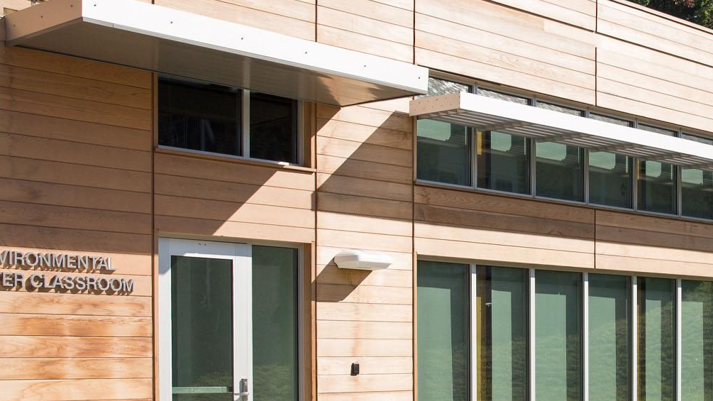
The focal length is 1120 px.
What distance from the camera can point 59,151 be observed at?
9.31 metres

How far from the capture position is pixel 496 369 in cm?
1329

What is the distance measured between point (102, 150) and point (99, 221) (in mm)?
618

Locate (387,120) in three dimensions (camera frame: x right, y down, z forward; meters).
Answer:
(0.33, -0.86, 12.12)

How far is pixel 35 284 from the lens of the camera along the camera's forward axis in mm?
9038

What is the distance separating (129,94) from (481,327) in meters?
5.35

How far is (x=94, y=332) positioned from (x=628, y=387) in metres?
8.24

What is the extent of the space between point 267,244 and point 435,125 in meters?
2.84

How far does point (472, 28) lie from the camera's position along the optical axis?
13156 millimetres

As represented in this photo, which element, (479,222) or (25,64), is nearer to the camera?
(25,64)

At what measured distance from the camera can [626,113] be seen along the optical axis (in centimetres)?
1517

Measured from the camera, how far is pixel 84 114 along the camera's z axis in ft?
31.2

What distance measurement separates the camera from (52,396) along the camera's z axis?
9.02 m

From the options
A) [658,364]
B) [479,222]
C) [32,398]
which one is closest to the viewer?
[32,398]

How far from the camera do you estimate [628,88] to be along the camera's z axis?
15.2 m

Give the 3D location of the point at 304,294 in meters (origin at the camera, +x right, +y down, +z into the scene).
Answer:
(-0.52, 0.94, 11.16)

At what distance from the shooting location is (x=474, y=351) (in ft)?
42.4

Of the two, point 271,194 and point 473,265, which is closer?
point 271,194

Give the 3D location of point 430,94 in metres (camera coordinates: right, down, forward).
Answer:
(0.82, -1.18, 12.64)

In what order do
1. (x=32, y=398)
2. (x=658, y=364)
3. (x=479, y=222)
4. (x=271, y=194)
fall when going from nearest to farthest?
(x=32, y=398)
(x=271, y=194)
(x=479, y=222)
(x=658, y=364)

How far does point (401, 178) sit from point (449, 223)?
866mm

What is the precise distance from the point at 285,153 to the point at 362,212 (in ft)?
3.59

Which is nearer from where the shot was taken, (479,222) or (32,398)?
(32,398)
